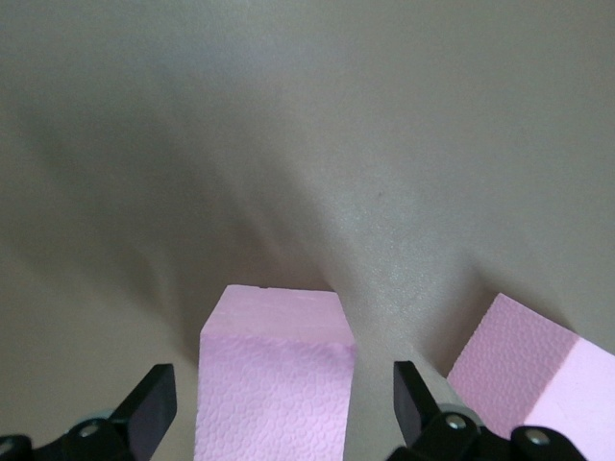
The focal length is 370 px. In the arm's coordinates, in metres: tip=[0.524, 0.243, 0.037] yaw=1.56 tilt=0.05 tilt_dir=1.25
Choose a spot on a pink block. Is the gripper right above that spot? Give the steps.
Pink block: pixel (276, 360)
Where the gripper would land: (285, 367)
Error right in the image ~ -0.003 m
Error up in the image ~ 0.014 m
Image right, in the arm's axes = (cos(yaw), sin(yaw)) = (cos(1.56), sin(1.56)) = (0.011, 1.000)
Image up, in the arm's axes = (-sin(yaw), cos(yaw)) = (-1.000, 0.011)
Move = error right * image right + error up * image up = -0.003 * (0.011, 1.000) + 0.014 * (-1.000, 0.011) = (-0.014, -0.003) m
New position = tip + move = (0.524, 0.243) + (-0.014, -0.003) = (0.510, 0.240) m
Length of the move = sqrt((-0.014)**2 + (-0.003)**2) = 0.014 m
Lined up (within 0.02 m)? 0.014 < 0.02, so yes
